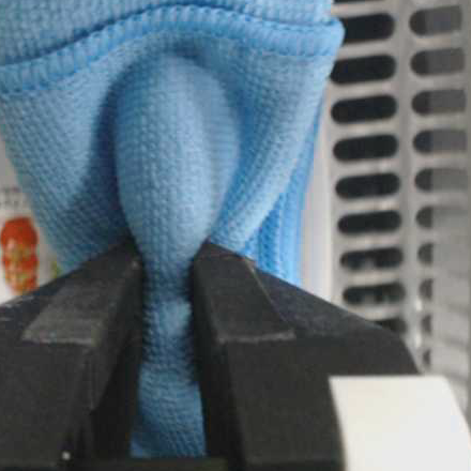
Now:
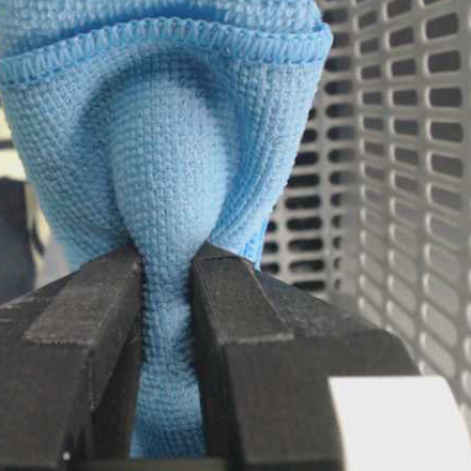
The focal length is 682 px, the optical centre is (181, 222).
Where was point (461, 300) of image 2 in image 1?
out of view
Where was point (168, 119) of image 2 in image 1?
moved
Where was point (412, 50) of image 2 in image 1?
out of view
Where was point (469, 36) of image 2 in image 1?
out of view
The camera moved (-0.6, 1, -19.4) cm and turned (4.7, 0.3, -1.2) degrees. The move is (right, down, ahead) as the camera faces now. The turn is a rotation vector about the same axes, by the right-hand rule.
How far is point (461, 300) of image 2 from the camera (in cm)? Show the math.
In image 1: out of view, so can't triangulate
Depth ≈ 30.5 cm
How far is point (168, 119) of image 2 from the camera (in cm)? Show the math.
In image 1: it moved, so can't triangulate
Depth ≈ 13.1 cm
